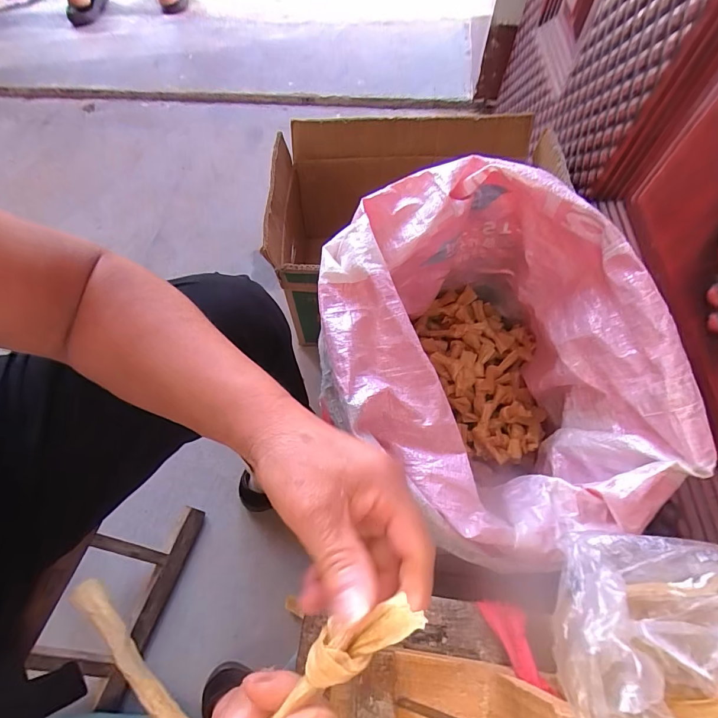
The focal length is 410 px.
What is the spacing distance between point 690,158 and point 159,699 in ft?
2.176

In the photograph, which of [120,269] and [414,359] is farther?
[414,359]

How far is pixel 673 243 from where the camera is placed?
1.564 ft

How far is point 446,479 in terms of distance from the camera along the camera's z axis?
33.9 centimetres

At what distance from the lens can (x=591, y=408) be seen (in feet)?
1.434

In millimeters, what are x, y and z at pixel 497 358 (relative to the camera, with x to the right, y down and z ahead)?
(194, 0, 586)

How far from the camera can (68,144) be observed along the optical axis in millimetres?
1184

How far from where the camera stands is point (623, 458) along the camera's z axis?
0.383 metres

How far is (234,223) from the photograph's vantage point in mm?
1015

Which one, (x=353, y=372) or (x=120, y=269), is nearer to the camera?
(x=120, y=269)

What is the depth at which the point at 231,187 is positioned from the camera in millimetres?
1019

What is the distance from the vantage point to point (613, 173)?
1.881 feet

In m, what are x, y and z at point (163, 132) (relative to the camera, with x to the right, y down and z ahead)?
(-0.543, -0.624, 1.117)

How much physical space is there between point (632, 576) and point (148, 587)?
2.124 ft

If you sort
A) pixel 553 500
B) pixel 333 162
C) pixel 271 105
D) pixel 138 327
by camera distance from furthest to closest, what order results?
pixel 271 105 → pixel 333 162 → pixel 553 500 → pixel 138 327

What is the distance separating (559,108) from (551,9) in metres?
0.212

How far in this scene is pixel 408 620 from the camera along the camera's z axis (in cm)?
18.0

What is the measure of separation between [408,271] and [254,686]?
1.238ft

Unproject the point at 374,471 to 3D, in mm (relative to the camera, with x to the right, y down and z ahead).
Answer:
(7, 59, 212)

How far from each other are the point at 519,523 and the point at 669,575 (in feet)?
0.336

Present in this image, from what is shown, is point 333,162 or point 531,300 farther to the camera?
point 333,162

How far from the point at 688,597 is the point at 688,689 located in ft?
0.216

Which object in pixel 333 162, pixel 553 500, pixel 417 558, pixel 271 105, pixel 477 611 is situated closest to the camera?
pixel 417 558
